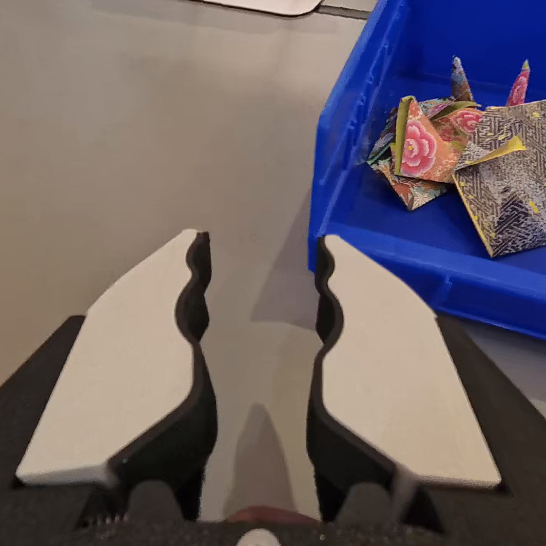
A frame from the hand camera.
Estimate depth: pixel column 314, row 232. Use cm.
19.0
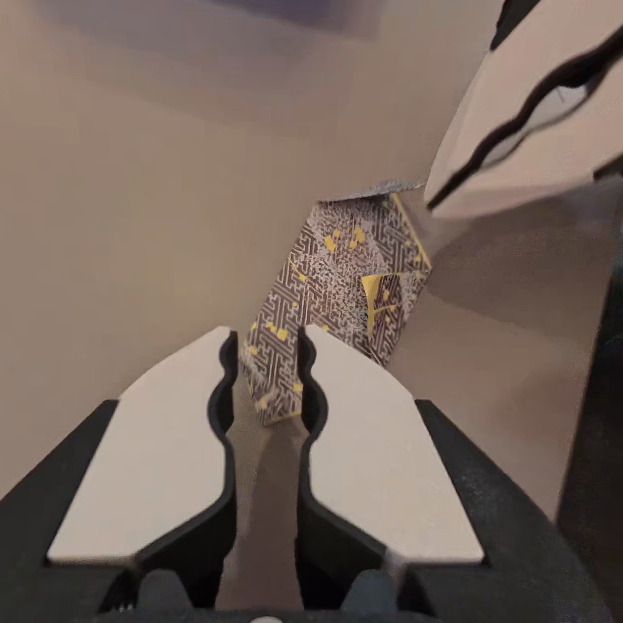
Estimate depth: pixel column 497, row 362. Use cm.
21.7
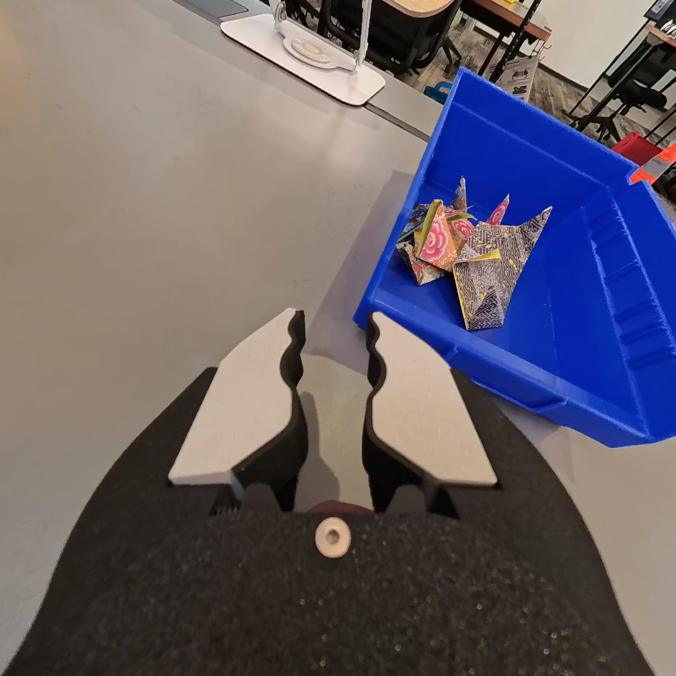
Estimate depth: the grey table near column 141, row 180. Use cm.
22.9
